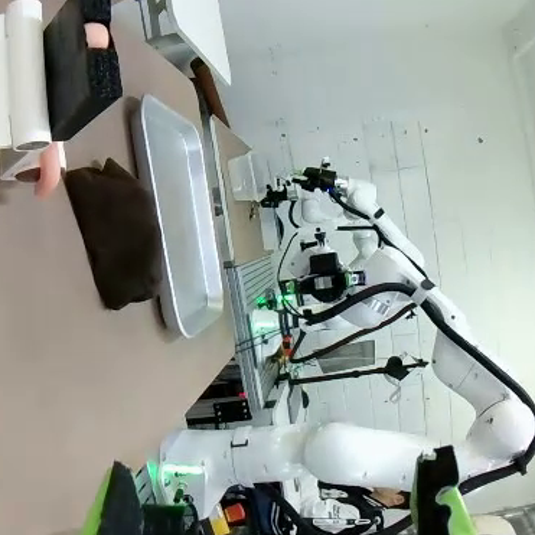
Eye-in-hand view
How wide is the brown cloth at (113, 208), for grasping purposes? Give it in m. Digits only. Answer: 0.084
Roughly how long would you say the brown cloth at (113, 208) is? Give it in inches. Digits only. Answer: 6.1
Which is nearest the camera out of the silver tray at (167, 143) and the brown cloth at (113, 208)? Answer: brown cloth
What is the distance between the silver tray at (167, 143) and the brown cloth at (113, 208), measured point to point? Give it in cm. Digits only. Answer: 35.0
